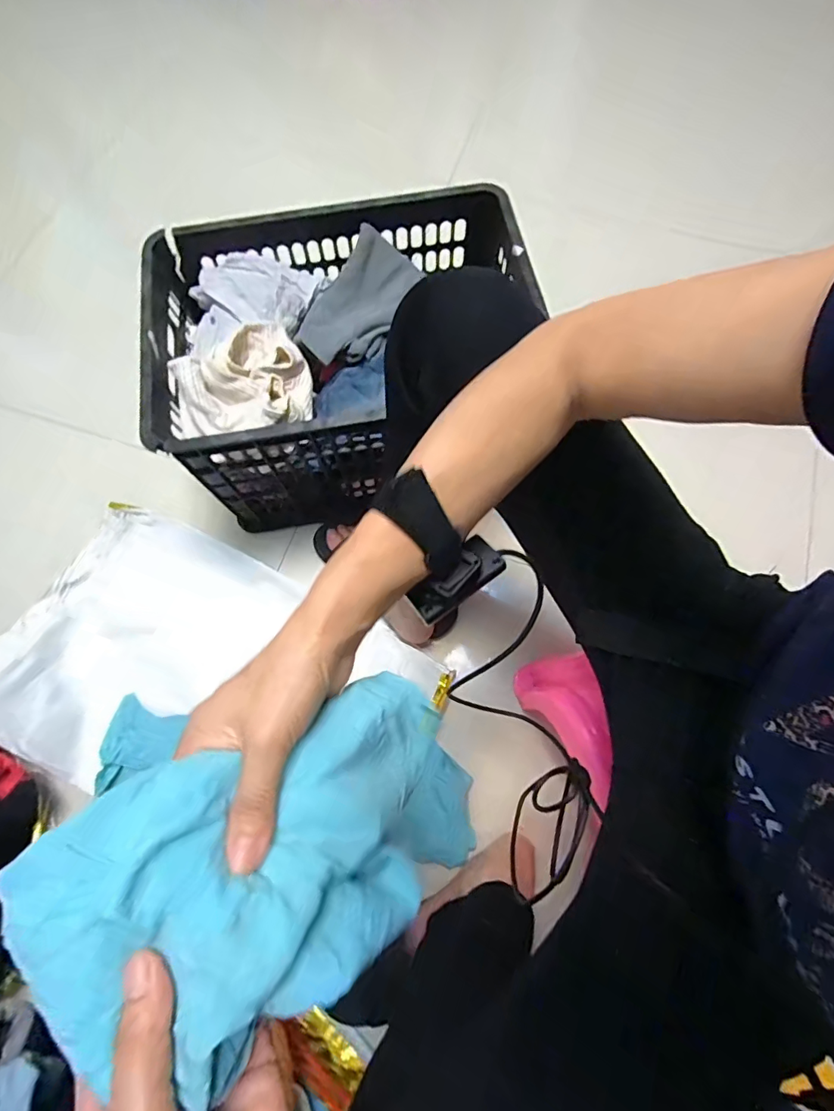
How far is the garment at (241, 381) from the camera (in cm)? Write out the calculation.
Edges: (170, 384), (313, 384)
Real size ≈ 17.7 cm
Size in the image = 313 − 170 = 143 px
Focal length ≈ 470 px
Depth = focal length × real size ÷ size in the image = 470 × 17.7 ÷ 143 = 58.2 cm
